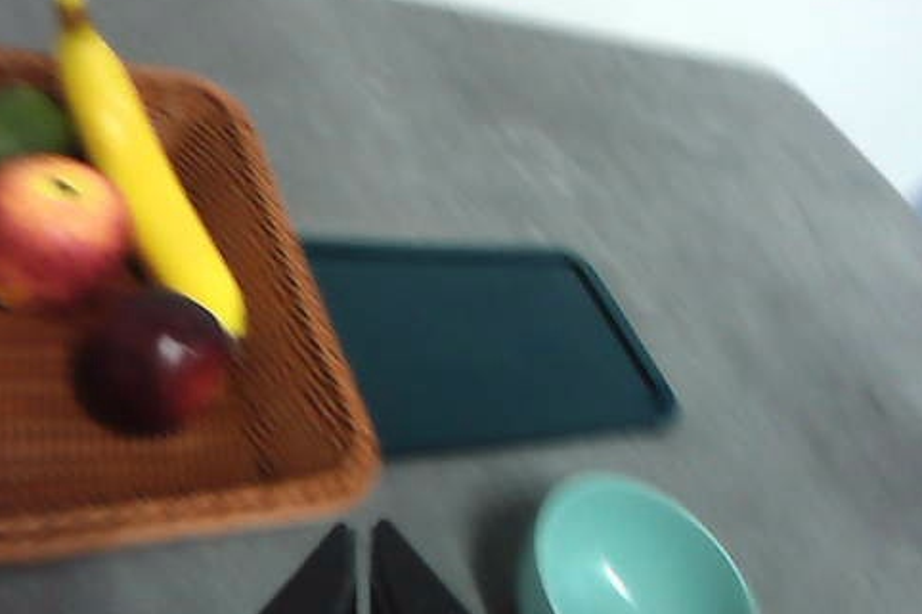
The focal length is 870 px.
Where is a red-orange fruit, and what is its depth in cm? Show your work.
Location: (46, 228)
Endpoints: (33, 156), (66, 303)
Size in the image = √((66 - 33)² + (303 - 156)²) = 151 px
Real size ≈ 6.8 cm
Distance = focal length · real size / size in the image = 870 · 6.8 / 151 = 39.2 cm
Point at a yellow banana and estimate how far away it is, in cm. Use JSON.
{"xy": [138, 169], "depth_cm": 44.1}
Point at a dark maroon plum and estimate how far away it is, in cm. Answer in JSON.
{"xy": [153, 360], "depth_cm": 36.3}
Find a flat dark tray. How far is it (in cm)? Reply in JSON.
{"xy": [473, 341], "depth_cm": 55.2}
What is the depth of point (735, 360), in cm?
66.0
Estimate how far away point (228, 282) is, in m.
0.429
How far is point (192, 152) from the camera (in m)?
0.518
